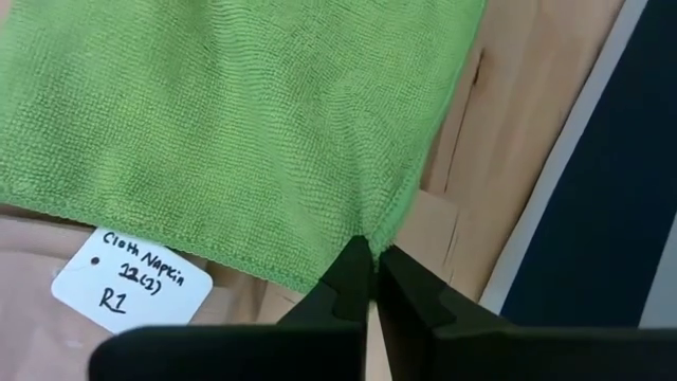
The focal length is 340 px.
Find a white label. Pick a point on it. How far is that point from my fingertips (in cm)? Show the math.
Where the fingertips would meet: at (372, 250), depth ≈ 10.9 cm
White label: at (132, 280), depth ≈ 13.2 cm
Ahead = object depth - fingertip depth = 13.2 - 10.9 = 2.3 cm
Right of the fingertips ≈ -9.1 cm
Down from the fingertips ≈ 1.6 cm
Distance = sqrt(ahead^2 + right^2 + down^2) = sqrt(2.3^2 + (-9.1)^2 + 1.6^2) = 9.5 cm
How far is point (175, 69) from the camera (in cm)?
13.7
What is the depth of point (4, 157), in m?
0.114
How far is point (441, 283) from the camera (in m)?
0.075
